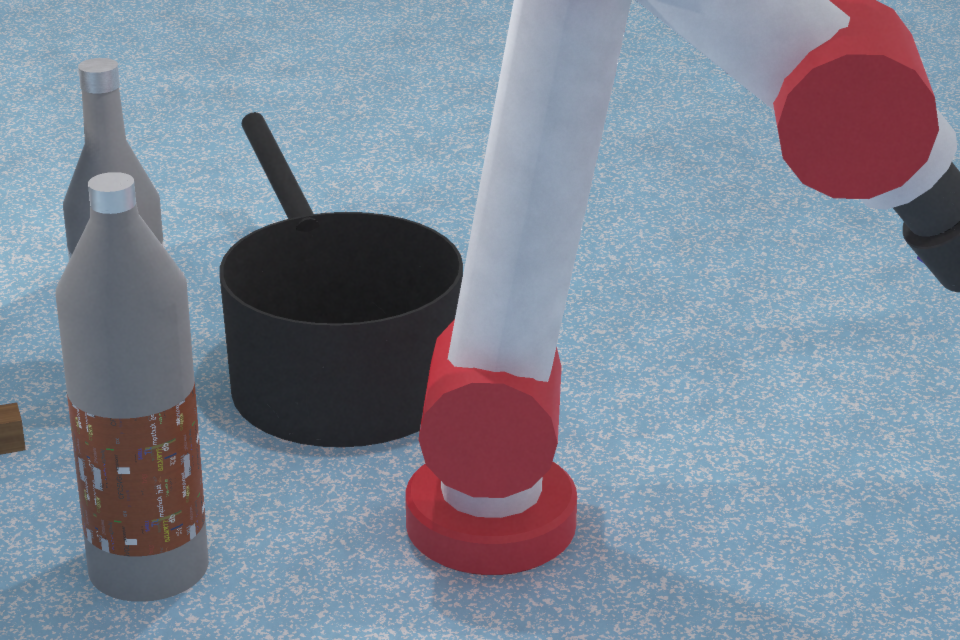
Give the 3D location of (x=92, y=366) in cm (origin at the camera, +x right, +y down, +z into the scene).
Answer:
(-25.9, 3.1, 129.0)

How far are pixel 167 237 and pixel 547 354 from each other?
0.637 m

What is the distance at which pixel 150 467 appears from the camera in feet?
4.362

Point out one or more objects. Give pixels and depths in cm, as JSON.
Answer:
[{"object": "bottle", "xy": [132, 402], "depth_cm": 130.1}]

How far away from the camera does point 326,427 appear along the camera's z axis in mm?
1550

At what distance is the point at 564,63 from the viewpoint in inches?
48.72

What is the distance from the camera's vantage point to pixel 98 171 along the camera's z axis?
1.491m

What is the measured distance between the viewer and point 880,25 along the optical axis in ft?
3.977

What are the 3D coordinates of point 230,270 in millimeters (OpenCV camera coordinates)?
(-208, -41, 1611)

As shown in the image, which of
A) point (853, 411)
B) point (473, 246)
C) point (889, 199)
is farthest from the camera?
point (853, 411)

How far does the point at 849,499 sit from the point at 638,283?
0.378m

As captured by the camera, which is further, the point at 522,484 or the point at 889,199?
the point at 522,484

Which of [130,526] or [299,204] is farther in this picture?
[299,204]

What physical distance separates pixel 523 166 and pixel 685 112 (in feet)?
2.991

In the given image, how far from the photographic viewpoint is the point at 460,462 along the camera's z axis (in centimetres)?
137.4

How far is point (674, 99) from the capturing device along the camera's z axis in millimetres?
2189

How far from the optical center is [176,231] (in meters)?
1.894

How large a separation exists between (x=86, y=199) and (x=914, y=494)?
2.243 feet
